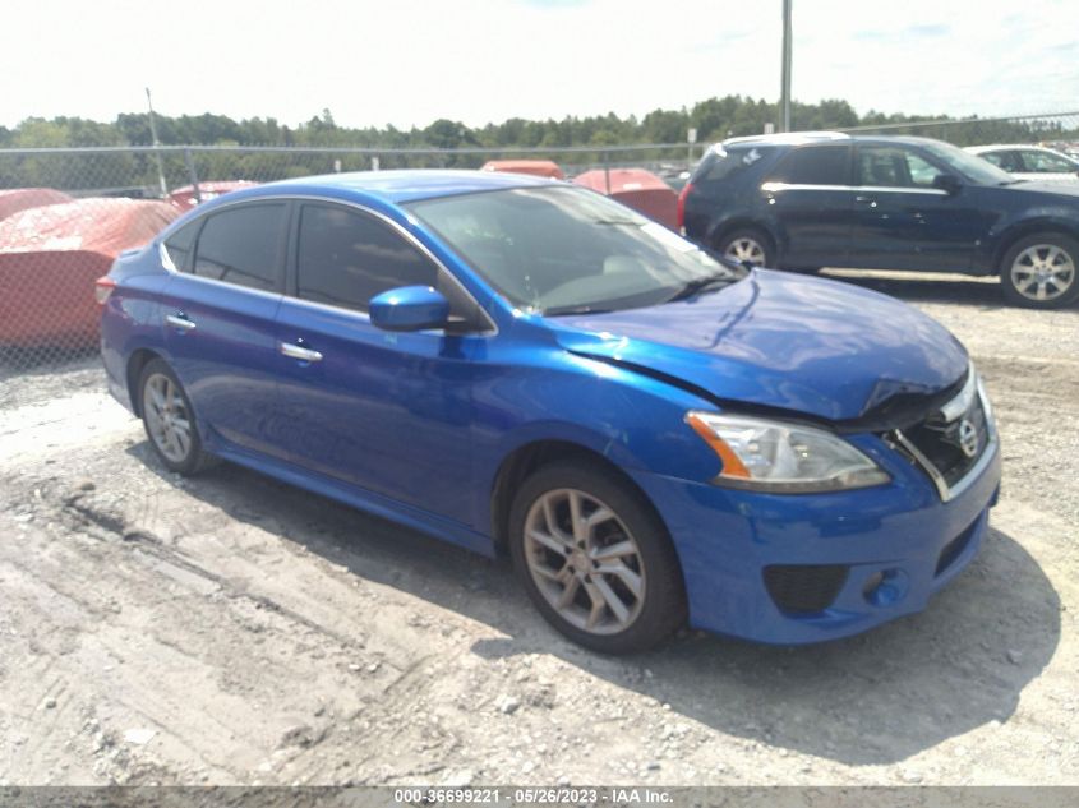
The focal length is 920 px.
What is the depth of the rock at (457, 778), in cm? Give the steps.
Edges: (443, 780), (473, 776)
Real size ≈ 9.3 cm
Apparent size = √((473 - 443)² + (780 - 776)²) = 30 px
Depth = focal length · real size / apparent size = 920 · 9.3 / 30 = 285.2 cm
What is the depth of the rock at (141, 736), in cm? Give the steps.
Edges: (123, 735), (156, 735)
Real size ≈ 11.0 cm
Apparent size = 156 - 123 = 33 px
Depth = focal length · real size / apparent size = 920 · 11.0 / 33 = 306.7 cm
